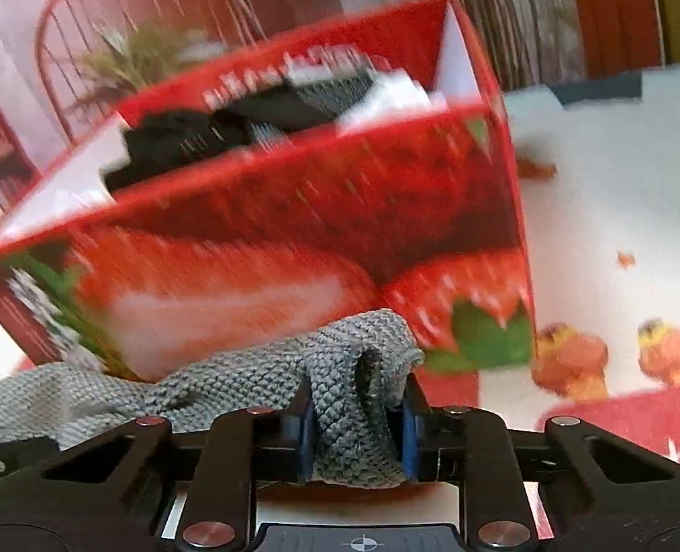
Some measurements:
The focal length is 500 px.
How far does the camera sit from the surface at (306, 263), in mm? Number only.
Answer:
197
Need depth of the strawberry box at pixel (261, 231) from the camera. I need it in mm. Number only.
Answer:
189
How far back from the lens is the surface at (303, 516), in mm? Number only.
Answer:
196
Which is further into the scene, the surface at (109, 107) or the surface at (457, 9)?
Answer:
surface at (109, 107)
Checking: how far is the strawberry box at pixel (261, 231) from the surface at (68, 229), in mm? Number only.
Answer:
96
From the camera's point of view, is the surface at (571, 252) more than 400mm away? (Y/N)
Answer:
N
